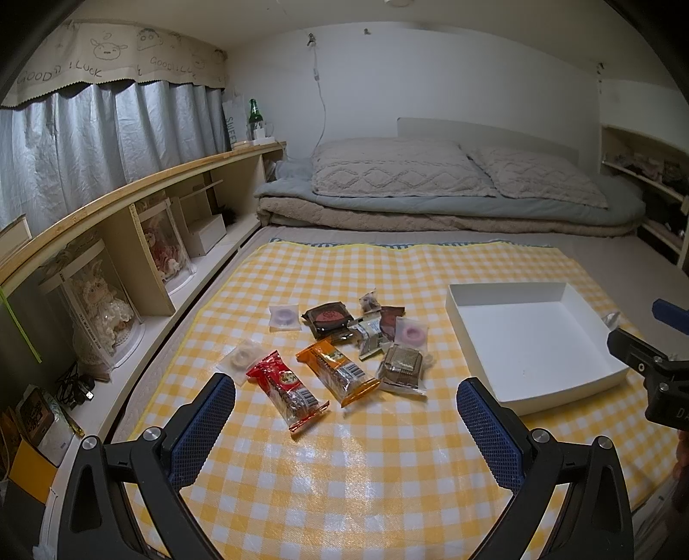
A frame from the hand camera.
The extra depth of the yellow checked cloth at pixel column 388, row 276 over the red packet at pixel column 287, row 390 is 28 cm.
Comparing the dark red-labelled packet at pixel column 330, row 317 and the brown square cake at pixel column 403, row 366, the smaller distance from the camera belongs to the brown square cake.
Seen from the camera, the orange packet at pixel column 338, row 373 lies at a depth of 33 cm.
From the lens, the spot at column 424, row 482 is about 24 cm away.
